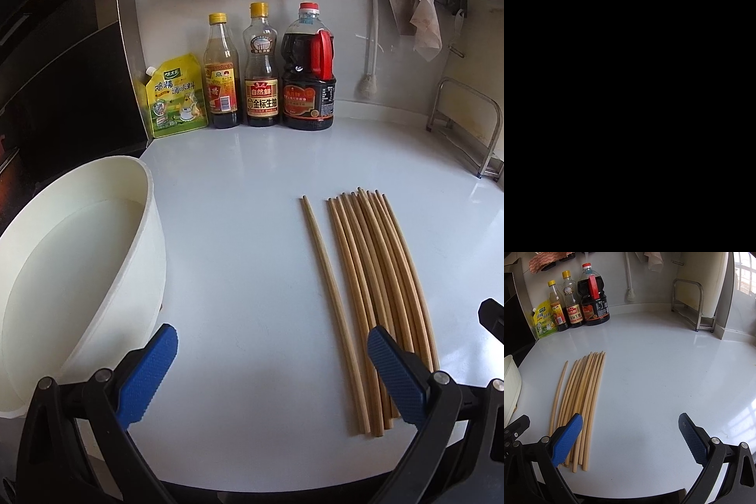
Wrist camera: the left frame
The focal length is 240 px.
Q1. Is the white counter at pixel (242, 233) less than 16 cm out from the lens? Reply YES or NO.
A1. NO

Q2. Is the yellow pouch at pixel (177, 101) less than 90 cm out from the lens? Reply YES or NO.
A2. YES

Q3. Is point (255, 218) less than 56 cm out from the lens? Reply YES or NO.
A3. YES

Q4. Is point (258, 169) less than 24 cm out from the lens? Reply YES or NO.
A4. NO

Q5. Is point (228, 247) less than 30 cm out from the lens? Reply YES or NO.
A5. YES

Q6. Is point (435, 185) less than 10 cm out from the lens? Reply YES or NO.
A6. NO

